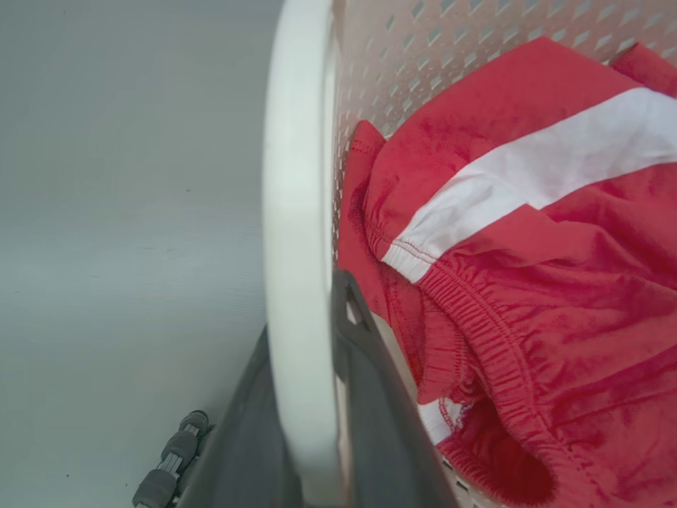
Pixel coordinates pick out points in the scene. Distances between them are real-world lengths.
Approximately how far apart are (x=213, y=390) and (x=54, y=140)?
31.0cm

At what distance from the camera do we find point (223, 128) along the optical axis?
37.1 cm

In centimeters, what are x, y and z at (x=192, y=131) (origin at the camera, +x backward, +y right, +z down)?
(-36.4, -15.6, -13.1)

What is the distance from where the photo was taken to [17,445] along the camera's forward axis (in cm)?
30.4

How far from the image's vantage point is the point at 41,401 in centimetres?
31.3

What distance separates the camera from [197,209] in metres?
0.359

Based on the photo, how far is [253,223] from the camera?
37.0cm

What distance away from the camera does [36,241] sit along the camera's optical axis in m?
0.327

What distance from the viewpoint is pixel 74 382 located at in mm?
321

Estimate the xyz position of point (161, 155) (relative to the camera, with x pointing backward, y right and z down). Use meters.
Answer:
(-0.356, -0.187, -0.104)

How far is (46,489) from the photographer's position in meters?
0.307

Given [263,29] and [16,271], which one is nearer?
[16,271]

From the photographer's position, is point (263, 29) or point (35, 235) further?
point (263, 29)

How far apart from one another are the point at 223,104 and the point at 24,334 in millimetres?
316

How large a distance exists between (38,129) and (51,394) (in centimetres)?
27.3

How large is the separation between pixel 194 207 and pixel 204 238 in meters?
0.034
